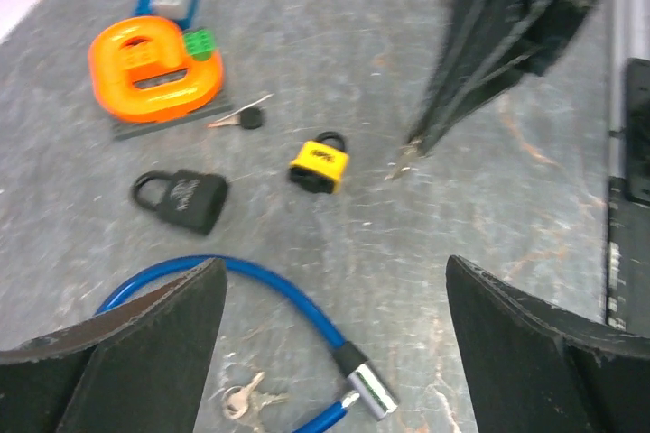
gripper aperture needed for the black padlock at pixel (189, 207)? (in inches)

2 in.

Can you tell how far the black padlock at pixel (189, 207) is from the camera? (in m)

0.35 m.

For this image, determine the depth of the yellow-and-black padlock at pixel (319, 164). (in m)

0.37 m.

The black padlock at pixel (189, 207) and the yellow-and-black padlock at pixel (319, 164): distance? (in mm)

123 mm.

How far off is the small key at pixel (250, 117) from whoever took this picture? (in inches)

16 in.

